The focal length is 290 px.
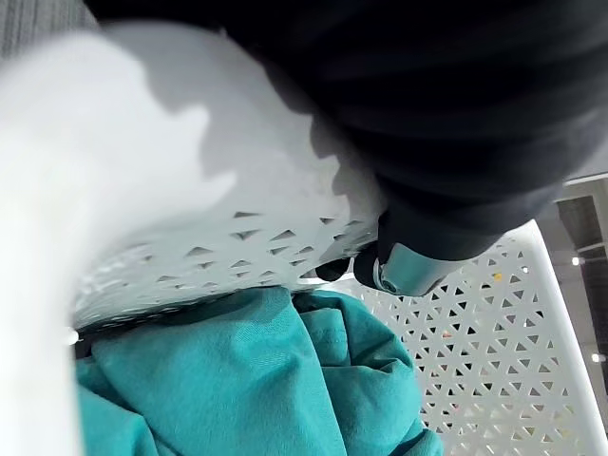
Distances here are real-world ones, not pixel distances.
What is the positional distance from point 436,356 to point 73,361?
0.204 metres

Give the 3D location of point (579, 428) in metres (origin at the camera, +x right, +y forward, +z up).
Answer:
(0.150, 0.158, -0.107)

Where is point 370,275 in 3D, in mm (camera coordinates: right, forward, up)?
(23, 115, -15)

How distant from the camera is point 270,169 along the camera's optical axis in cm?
5.6

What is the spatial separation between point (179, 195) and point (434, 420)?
0.746 feet

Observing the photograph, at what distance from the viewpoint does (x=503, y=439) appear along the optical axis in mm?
176

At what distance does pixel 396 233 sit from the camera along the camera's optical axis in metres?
0.078

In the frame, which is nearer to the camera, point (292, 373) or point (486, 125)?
point (486, 125)

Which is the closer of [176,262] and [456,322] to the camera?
[176,262]

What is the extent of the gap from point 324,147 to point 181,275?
52mm

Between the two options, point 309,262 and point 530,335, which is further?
point 530,335

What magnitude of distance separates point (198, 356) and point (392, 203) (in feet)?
0.250

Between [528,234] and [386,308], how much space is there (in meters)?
0.107

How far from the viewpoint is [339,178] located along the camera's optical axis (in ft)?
0.215

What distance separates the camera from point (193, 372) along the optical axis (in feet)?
0.295

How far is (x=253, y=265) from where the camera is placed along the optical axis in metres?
0.091

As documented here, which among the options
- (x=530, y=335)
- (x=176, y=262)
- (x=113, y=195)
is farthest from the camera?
(x=530, y=335)

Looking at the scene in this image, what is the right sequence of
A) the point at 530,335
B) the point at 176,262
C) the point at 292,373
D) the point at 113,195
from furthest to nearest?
the point at 530,335 → the point at 292,373 → the point at 176,262 → the point at 113,195

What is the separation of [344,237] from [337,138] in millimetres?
36

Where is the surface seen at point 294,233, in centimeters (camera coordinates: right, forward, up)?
(-0.4, 7.4, 0.1)

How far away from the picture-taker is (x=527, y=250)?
0.585 feet

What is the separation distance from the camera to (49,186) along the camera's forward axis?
41mm

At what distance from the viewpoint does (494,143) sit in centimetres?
5.0
